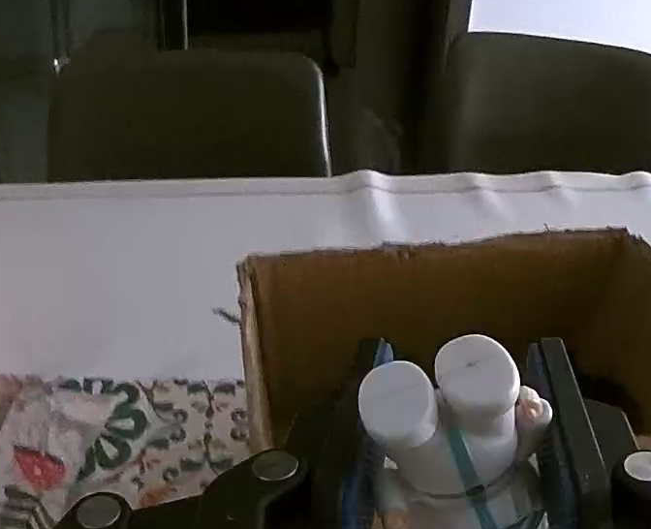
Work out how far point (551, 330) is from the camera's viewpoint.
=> About 37.1 centimetres from the camera.
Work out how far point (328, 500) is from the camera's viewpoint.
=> About 8.0 centimetres from the camera.
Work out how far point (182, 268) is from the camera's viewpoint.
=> About 54.7 centimetres from the camera.
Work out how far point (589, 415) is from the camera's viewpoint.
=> About 9.1 centimetres from the camera.
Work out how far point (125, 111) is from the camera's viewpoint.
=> About 69.2 centimetres from the camera.
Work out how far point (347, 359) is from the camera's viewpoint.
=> About 36.0 centimetres from the camera.
